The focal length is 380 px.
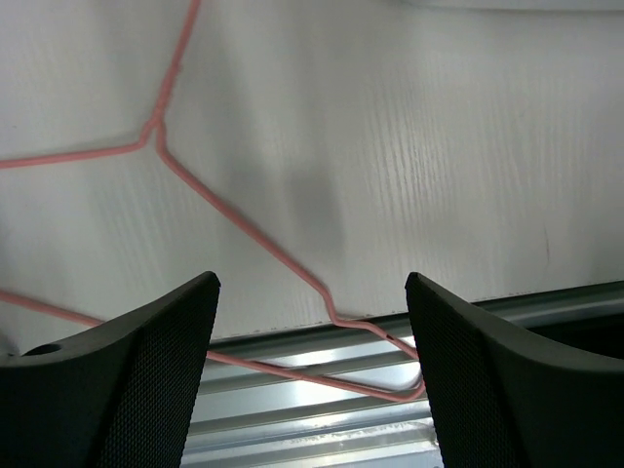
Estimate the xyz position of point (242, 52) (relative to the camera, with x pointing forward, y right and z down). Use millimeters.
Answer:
(207, -39, -101)

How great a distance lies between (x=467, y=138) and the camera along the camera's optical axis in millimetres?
215

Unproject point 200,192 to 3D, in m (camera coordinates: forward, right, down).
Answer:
(0.223, -0.067, -0.026)

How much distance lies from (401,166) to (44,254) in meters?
0.23

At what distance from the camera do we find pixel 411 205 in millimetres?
223

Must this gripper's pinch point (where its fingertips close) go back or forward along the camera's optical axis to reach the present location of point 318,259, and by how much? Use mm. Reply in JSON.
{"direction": "forward", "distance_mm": 82}

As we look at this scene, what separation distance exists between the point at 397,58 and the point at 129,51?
14.7 cm

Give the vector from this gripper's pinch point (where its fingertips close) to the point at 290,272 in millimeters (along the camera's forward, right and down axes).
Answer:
(84, -13, 6)

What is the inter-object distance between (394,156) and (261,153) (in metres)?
0.08

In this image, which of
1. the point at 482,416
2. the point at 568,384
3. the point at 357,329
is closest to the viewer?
the point at 568,384

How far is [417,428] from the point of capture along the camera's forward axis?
9.91 inches

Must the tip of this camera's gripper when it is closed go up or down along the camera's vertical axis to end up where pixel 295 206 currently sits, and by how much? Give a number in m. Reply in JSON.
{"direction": "up", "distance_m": 0.034}

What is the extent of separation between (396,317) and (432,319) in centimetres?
12.4

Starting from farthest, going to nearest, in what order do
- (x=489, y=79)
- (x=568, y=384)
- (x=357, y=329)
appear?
(x=357, y=329) > (x=489, y=79) > (x=568, y=384)

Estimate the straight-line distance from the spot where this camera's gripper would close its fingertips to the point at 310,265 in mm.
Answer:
83

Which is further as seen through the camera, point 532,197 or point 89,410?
point 532,197

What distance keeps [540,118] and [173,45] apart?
0.687 ft

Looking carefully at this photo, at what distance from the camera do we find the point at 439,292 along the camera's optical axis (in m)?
0.12

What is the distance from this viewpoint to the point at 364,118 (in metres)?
0.21

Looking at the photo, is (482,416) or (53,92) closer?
(482,416)

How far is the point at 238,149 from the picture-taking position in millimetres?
218

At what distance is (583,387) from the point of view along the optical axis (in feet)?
0.17

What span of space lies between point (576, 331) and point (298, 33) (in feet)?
0.80

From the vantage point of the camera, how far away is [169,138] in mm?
217

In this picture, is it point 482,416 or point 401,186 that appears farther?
point 401,186

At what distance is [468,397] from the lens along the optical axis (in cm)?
9.0

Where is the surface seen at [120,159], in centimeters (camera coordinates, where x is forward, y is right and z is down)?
(22.0, -11.3, -4.5)
